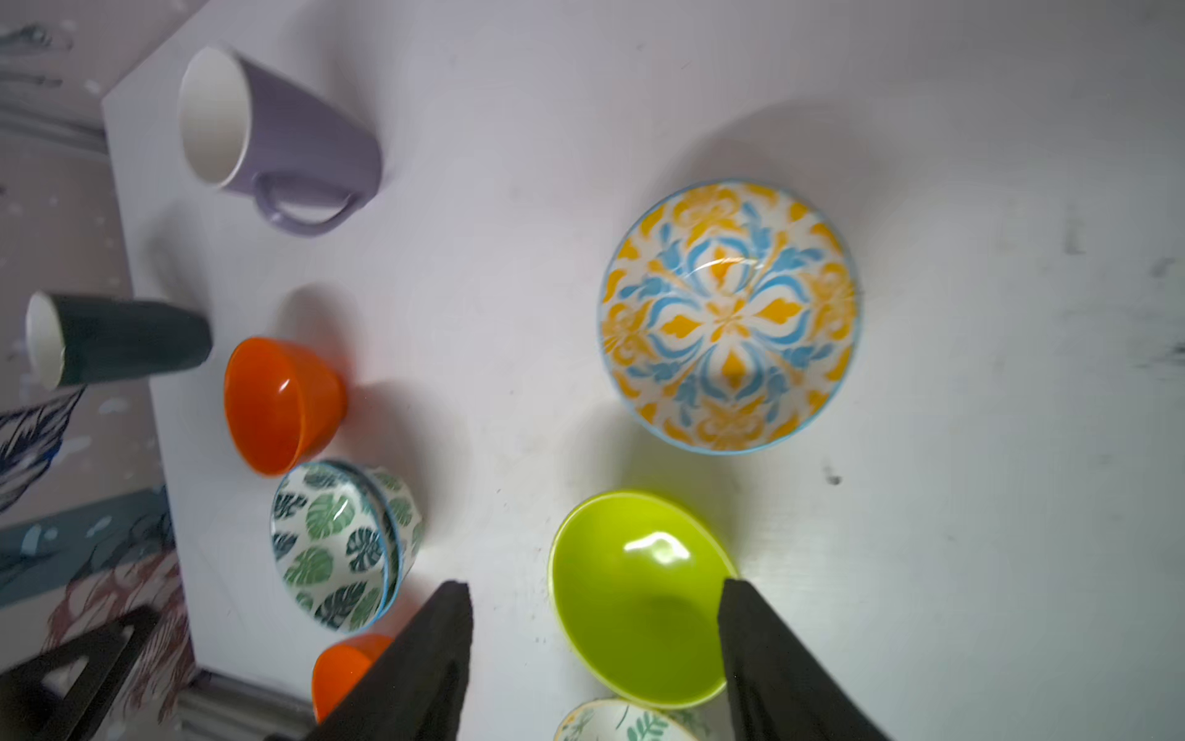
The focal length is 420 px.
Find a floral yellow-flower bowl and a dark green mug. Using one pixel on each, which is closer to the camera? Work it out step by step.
Floral yellow-flower bowl: at (730, 294), depth ≈ 23.1 cm
Dark green mug: at (162, 330), depth ≈ 42.1 cm
Compare the depths: 23.1 < 42.1
Closer: floral yellow-flower bowl
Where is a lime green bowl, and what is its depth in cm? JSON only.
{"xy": [639, 567], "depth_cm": 26.4}
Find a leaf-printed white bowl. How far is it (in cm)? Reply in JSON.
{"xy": [331, 549], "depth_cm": 33.8}
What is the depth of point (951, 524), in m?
0.211
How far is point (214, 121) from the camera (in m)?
0.282
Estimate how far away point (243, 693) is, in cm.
50.2
